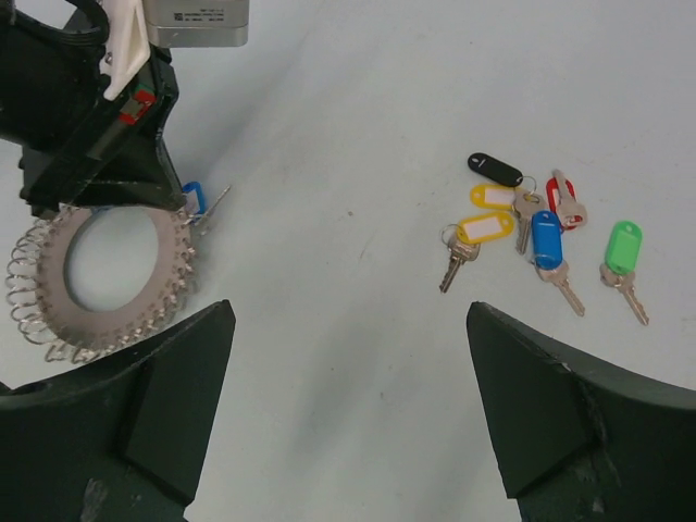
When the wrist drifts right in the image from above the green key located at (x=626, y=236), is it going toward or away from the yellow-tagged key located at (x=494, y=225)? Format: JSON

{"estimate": "away from"}

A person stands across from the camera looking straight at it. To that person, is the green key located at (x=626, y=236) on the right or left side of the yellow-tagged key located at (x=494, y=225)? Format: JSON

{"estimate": "left"}

